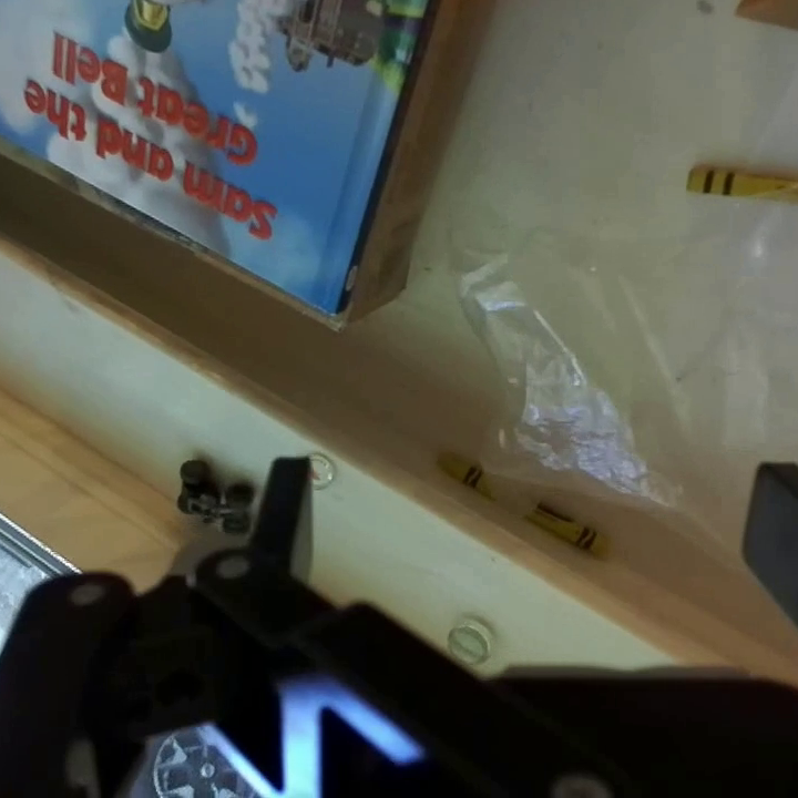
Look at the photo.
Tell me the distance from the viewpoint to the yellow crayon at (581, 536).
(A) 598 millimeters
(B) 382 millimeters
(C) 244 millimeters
B
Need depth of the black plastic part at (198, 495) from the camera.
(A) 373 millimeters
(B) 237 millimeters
A
